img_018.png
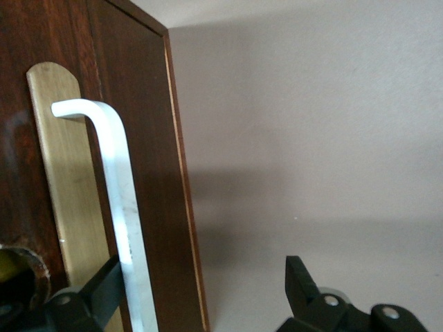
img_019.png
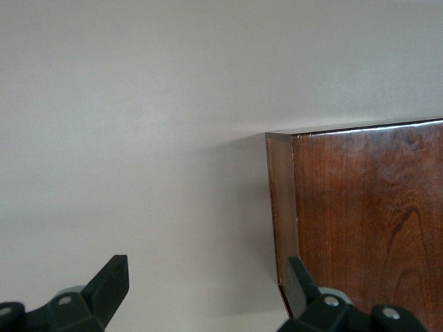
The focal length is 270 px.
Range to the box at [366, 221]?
roughly 36.1 cm

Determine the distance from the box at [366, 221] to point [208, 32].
roughly 44.1 cm

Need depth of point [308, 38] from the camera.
roughly 52.9 cm

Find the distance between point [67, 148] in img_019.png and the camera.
roughly 55.8 cm

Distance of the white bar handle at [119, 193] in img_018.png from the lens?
roughly 12.8 cm

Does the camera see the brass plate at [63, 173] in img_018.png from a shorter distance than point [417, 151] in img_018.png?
yes

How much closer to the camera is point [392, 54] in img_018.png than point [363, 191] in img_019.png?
13.6 cm

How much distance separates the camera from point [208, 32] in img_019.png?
roughly 52.7 cm

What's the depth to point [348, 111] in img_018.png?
roughly 23.6 cm

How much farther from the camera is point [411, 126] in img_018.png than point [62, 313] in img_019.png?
12.6 cm

